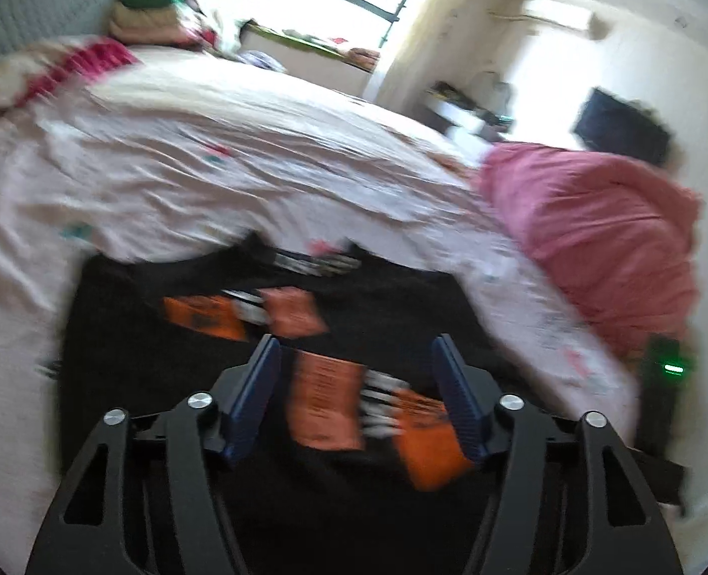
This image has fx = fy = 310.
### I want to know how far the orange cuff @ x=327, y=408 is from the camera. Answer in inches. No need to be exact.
8

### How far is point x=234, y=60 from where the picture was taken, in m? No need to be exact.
1.69

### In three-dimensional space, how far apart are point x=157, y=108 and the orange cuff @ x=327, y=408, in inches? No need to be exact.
24

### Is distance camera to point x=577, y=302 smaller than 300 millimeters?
no

